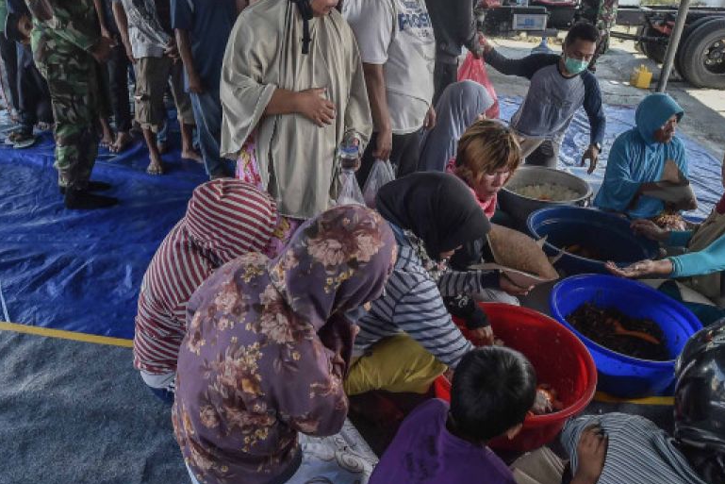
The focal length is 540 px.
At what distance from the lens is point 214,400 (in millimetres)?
1376

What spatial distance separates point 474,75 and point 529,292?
90.4 inches

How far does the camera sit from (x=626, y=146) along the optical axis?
3.09 m

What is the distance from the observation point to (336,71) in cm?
236

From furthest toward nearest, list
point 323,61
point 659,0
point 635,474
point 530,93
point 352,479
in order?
point 659,0 > point 530,93 > point 323,61 > point 352,479 > point 635,474

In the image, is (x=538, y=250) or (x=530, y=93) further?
(x=530, y=93)

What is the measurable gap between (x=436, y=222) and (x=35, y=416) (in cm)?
173

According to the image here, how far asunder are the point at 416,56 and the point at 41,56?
2.31 meters

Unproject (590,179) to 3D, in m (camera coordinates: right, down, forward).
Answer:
(1.90, -0.52, 4.39)

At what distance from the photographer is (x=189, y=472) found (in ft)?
6.29

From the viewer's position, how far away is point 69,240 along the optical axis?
3396mm

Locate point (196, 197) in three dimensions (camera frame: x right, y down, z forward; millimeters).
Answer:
(-507, -138, 1668)

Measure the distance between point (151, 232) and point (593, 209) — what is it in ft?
8.84

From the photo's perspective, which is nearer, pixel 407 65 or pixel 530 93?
pixel 407 65

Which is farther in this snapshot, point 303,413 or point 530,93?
point 530,93

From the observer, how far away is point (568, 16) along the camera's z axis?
818 cm

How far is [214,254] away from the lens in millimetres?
1677

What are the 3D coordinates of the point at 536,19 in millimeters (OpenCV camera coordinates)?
(2561, -3263, 7696)

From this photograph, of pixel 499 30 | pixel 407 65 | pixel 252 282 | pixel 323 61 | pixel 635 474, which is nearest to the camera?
pixel 635 474

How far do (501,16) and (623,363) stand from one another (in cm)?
751

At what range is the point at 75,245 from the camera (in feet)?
11.0

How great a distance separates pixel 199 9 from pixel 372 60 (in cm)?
166

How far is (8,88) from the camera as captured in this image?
4.93m
